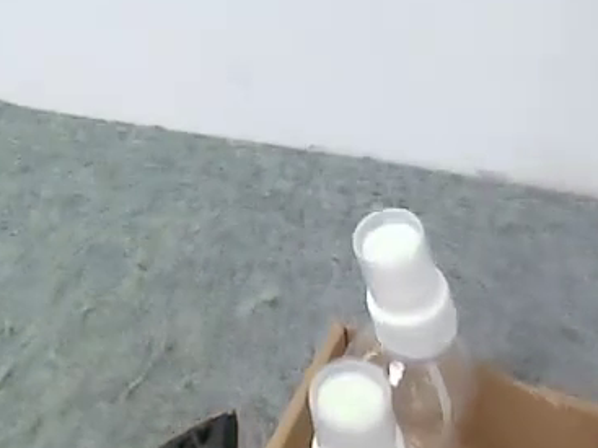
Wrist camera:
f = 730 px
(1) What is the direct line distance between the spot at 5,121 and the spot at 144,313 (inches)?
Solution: Roughly 8 inches
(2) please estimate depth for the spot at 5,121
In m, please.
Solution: Roughly 0.53 meters
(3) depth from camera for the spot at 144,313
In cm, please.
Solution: Roughly 40 centimeters
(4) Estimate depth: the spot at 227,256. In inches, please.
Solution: Roughly 17 inches
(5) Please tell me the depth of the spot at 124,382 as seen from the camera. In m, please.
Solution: Roughly 0.37 meters
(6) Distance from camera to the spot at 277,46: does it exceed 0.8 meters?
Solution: No
